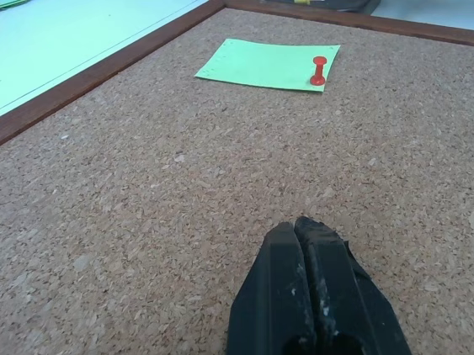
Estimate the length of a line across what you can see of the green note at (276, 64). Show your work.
True size ≈ 7.1 cm
Endpoints: (207, 61), (330, 68)
Size in the image = √((330 − 207)² + (68 − 61)²) = 123 px
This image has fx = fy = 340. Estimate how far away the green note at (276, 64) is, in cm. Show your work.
Depth = focal length × true size ÷ size in the image = 340 × 7.1 ÷ 123 = 19.6 cm
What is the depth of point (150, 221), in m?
0.116
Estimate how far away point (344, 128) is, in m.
0.148
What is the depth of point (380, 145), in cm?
13.9
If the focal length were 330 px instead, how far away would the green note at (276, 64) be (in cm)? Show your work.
Depth = focal length × true size ÷ size in the image = 330 × 7.1 ÷ 123 = 19.0 cm
